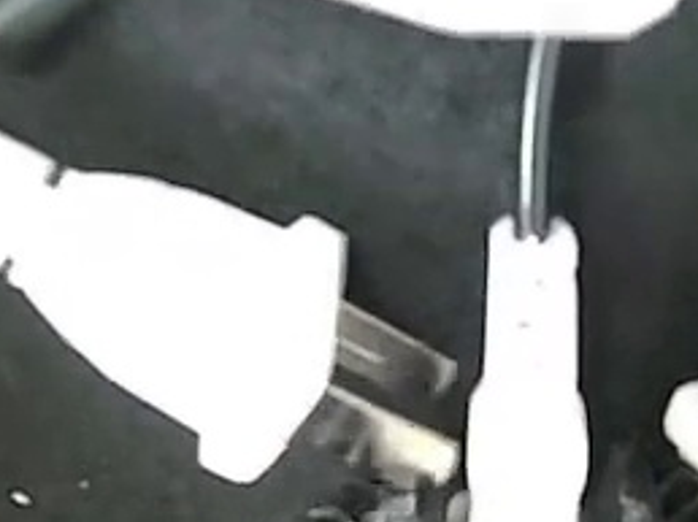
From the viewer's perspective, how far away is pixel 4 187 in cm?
10.0

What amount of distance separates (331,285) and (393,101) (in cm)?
1.7

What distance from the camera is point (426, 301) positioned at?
11.8 cm

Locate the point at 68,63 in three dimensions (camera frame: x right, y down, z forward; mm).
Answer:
(-23, -17, 110)

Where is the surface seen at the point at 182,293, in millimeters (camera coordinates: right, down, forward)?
(-13, 3, 100)

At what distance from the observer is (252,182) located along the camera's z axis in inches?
4.47

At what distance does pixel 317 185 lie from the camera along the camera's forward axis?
113 mm

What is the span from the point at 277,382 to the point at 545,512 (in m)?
0.027

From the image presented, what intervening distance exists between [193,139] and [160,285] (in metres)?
0.018

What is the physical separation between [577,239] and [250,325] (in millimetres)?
32

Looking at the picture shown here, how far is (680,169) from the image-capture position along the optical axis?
0.107 m

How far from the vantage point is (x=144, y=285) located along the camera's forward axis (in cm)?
9.9

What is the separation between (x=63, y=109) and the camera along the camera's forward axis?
0.112 m

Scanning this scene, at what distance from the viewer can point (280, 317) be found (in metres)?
0.102

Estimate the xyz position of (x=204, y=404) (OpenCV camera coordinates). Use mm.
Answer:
(-12, 12, 101)

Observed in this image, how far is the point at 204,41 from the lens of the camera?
0.352 feet

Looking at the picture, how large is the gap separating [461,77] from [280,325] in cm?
2.6

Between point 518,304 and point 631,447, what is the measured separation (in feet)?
0.085
